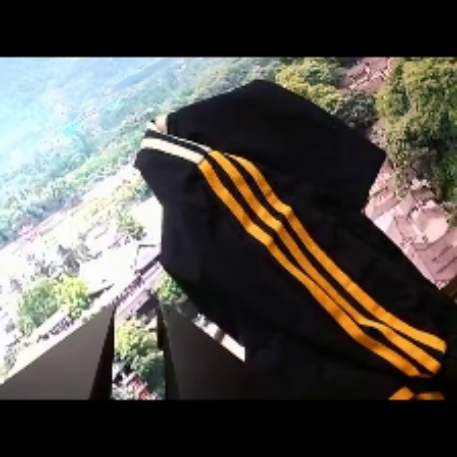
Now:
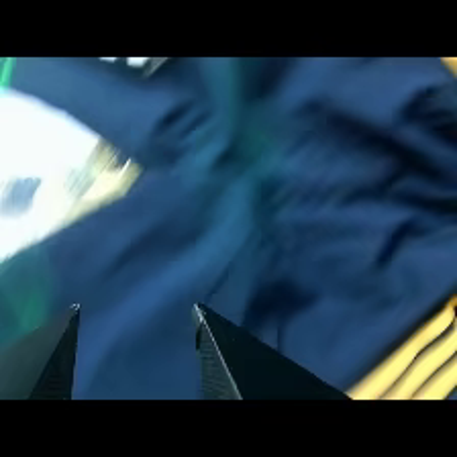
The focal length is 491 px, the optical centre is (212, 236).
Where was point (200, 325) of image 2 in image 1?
on the gripper
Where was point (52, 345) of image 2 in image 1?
on the gripper
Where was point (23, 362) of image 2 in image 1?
on the gripper
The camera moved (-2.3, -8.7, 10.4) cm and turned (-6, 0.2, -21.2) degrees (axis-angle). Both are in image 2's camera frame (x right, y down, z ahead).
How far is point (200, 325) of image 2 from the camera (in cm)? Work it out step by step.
Same point in image 1: it moves with the camera, so can't triangulate
Estimated depth ~ 14.8 cm
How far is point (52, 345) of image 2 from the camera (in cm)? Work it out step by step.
Same point in image 1: it moves with the camera, so can't triangulate
Estimated depth ~ 12.6 cm
